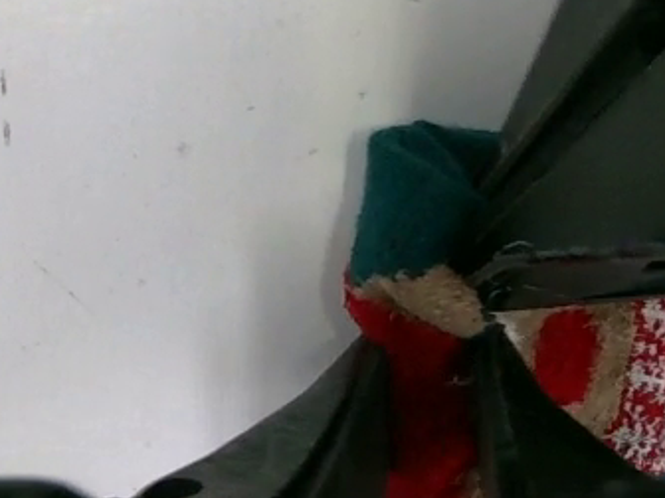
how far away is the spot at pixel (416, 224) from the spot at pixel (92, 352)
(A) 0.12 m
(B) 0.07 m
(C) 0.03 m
B
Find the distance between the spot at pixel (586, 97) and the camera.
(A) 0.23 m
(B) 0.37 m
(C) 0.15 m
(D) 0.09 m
D
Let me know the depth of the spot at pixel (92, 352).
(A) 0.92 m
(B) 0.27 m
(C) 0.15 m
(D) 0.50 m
C
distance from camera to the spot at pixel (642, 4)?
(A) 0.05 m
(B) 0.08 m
B
